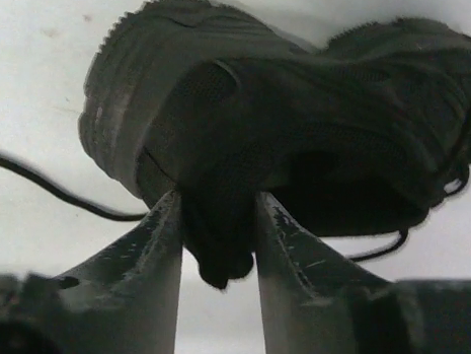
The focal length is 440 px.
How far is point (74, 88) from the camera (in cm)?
21.3
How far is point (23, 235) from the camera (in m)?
0.26
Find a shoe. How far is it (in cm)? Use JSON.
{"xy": [229, 115], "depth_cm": 15.3}
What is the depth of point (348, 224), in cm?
17.9
